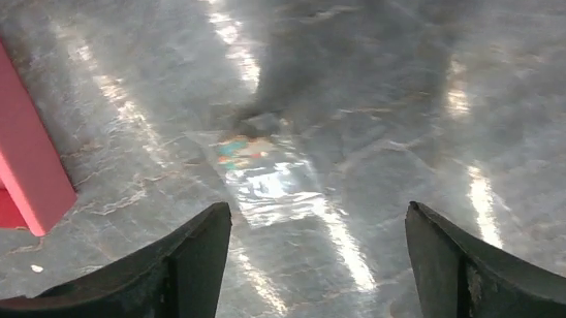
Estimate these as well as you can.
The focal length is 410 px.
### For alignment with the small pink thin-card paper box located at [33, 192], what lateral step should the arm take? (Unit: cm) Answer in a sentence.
The side offset from the fingertips to the small pink thin-card paper box located at [33, 192] works out to 11.7 centimeters to the left.

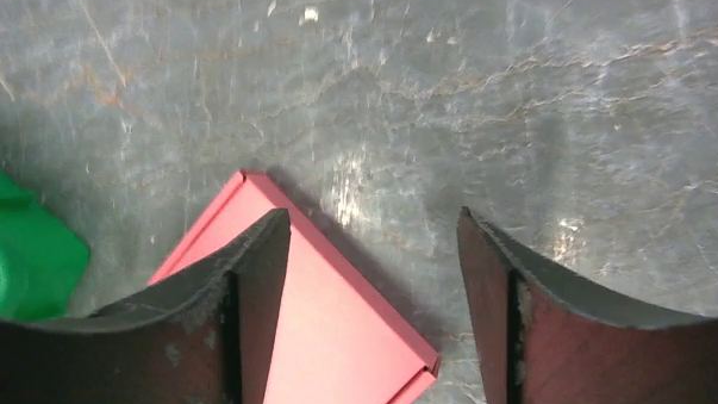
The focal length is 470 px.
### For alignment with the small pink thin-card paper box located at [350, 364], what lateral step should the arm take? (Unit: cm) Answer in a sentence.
The side offset from the fingertips to the small pink thin-card paper box located at [350, 364] works out to 1.1 centimeters to the left.

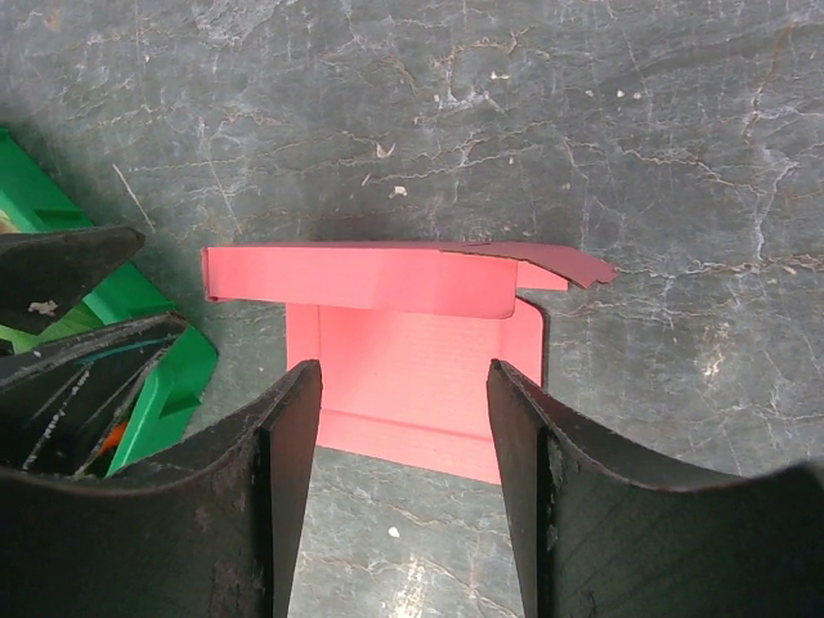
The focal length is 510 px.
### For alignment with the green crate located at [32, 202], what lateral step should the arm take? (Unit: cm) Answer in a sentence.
The side offset from the fingertips to the green crate located at [32, 202] works out to 27.6 centimeters to the left.

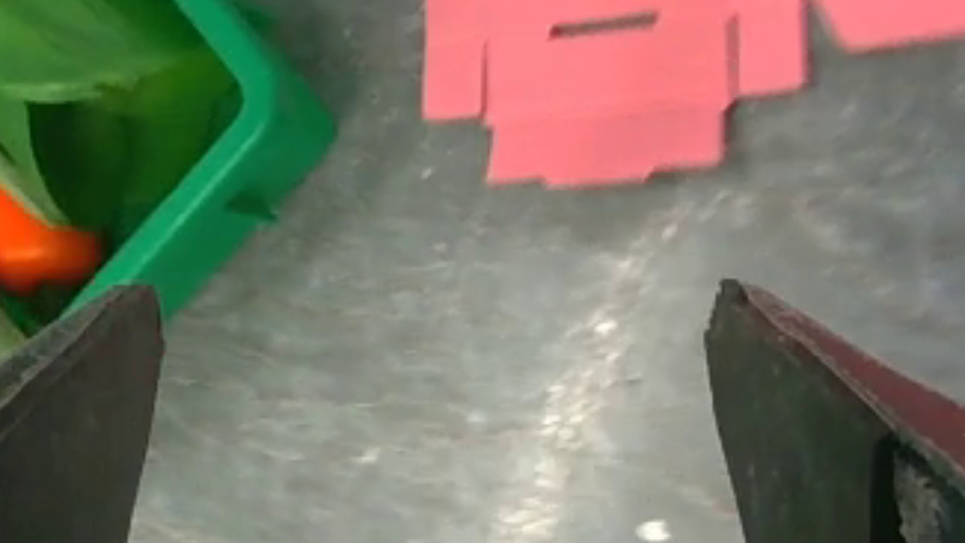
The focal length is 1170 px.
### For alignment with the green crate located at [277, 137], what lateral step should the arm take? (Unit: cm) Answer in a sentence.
The side offset from the fingertips to the green crate located at [277, 137] works out to 4.9 centimeters to the left.

